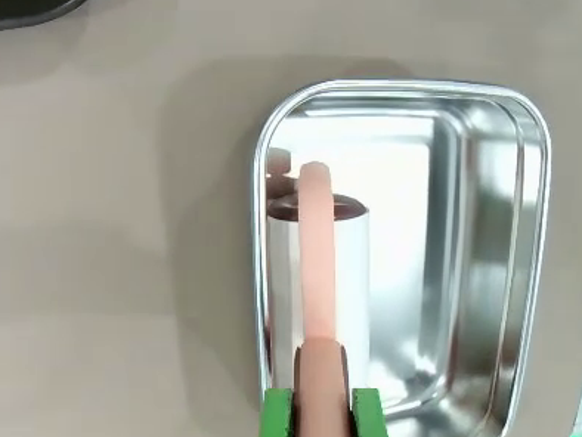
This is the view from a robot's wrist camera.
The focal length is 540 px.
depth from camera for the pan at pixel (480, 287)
About 25.5cm.
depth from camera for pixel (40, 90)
About 20.0cm.
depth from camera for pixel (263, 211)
About 18.0cm.
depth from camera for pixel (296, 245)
About 18.6cm.
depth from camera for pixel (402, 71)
About 24.3cm.
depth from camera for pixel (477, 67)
About 25.3cm.
